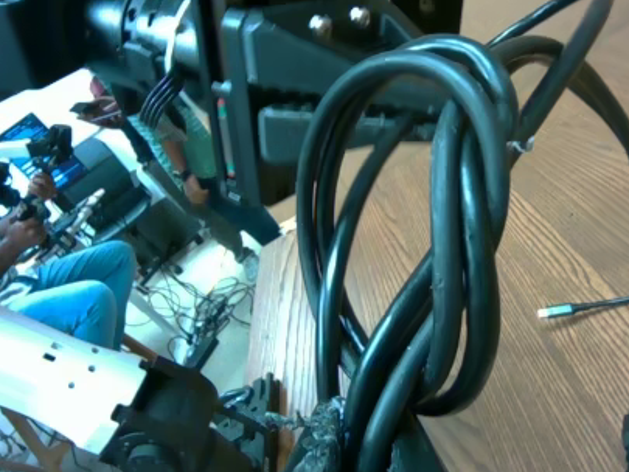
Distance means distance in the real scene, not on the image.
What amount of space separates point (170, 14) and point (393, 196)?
0.658 metres

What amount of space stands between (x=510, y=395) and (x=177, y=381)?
27.7 cm

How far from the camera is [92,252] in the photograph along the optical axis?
2044mm

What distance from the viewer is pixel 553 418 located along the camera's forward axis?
1.194ft

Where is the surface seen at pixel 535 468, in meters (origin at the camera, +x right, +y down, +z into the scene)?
(0.160, 0.169, 0.344)

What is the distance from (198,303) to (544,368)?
2969 millimetres

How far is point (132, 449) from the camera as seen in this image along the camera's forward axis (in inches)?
15.74

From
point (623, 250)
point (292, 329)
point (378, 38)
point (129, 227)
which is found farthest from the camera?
point (129, 227)

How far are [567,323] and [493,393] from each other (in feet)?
0.301

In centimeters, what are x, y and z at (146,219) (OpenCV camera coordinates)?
(-116.1, -11.4, 373.6)

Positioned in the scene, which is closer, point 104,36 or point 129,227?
point 104,36

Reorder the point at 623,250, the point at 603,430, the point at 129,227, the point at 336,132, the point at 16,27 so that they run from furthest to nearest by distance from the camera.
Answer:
the point at 129,227 → the point at 623,250 → the point at 603,430 → the point at 16,27 → the point at 336,132

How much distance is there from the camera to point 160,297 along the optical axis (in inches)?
139.55

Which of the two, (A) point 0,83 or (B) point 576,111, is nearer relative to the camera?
(A) point 0,83

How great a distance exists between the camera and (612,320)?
39.5 cm

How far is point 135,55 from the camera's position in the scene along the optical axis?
0.211 m

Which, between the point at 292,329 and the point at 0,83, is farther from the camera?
the point at 292,329

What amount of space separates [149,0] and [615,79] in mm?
725

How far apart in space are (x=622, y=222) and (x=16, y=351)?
1.769 ft

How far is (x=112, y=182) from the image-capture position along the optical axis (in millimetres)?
3668

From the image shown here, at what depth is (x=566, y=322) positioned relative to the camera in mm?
423

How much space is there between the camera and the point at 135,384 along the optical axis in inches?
16.14

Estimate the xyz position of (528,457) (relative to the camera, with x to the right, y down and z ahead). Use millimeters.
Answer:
(159, 164, 352)
